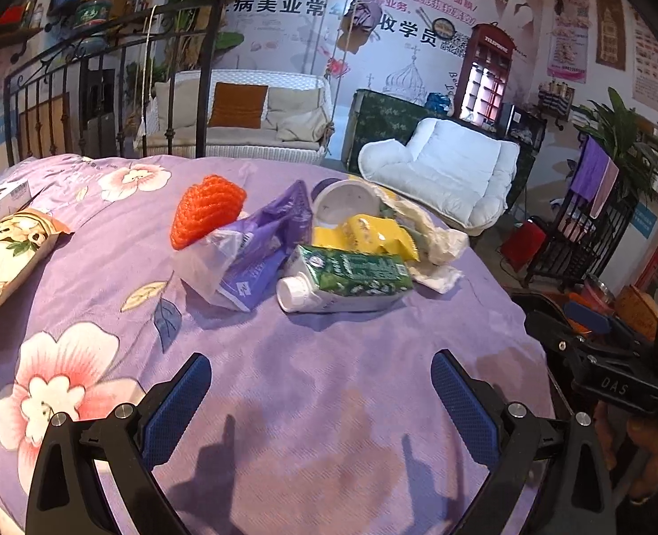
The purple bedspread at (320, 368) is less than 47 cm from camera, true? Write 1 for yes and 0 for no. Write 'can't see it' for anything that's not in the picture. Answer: 1
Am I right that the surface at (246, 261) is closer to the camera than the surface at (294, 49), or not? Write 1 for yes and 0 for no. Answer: 1
